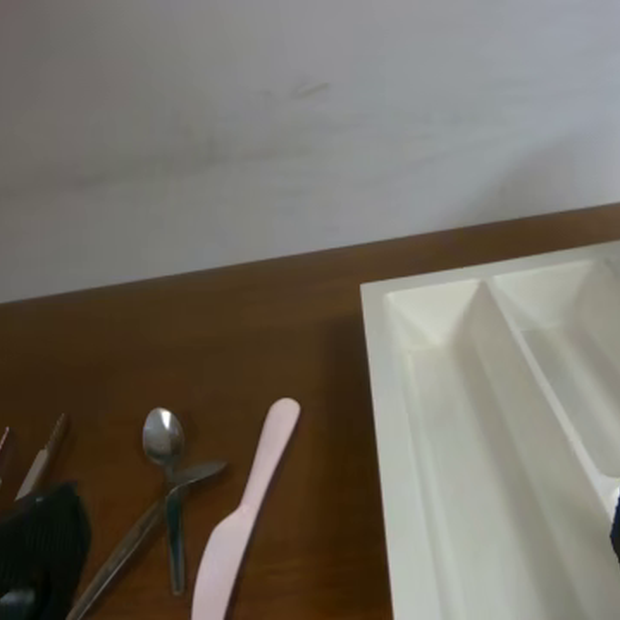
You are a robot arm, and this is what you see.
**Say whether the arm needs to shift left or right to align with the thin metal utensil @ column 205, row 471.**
Left, judging by the image.

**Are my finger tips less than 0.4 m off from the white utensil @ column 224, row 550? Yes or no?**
yes

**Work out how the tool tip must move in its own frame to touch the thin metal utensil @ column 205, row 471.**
The gripper should go 0.093 m left, 0.172 m down and 0.200 m forward.

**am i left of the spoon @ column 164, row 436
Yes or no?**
no

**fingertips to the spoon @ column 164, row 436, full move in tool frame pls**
Measured from the fingertips in the tool frame, the spoon @ column 164, row 436 lies 0.125 m left, 0.163 m down and 0.222 m forward.

